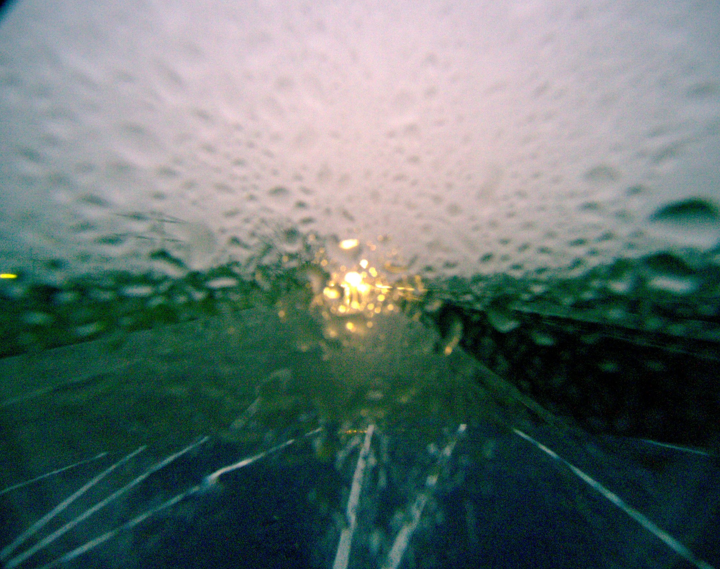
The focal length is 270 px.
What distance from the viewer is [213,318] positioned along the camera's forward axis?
659 inches

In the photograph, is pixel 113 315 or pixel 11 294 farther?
pixel 11 294

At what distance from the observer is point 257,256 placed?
5130 centimetres

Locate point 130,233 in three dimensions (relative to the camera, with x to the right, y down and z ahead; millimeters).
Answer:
(-45210, -10036, 56153)

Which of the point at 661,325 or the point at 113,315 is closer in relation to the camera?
the point at 661,325

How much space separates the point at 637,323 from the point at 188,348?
33.0 feet

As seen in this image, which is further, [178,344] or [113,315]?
[113,315]

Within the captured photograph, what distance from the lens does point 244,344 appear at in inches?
333

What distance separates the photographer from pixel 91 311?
32467mm

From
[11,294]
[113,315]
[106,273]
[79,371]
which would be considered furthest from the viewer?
[106,273]

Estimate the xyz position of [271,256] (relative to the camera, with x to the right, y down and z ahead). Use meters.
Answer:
(-16.24, -5.14, 51.38)

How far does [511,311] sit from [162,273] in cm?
6870

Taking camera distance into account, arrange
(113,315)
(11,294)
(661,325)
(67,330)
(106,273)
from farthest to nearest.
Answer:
(106,273) > (11,294) > (113,315) > (67,330) > (661,325)

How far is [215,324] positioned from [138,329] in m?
3.06

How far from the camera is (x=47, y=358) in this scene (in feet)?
25.9

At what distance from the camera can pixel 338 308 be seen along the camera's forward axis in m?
20.7

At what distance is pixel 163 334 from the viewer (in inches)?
451

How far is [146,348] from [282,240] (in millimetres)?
46669

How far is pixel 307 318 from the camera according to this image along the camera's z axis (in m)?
14.7

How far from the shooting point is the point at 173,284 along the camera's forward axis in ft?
210

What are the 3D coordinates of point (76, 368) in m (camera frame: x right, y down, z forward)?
(-6.60, 1.96, 6.67)

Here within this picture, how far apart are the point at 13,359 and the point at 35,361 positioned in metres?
1.07

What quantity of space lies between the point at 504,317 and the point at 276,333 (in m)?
7.72
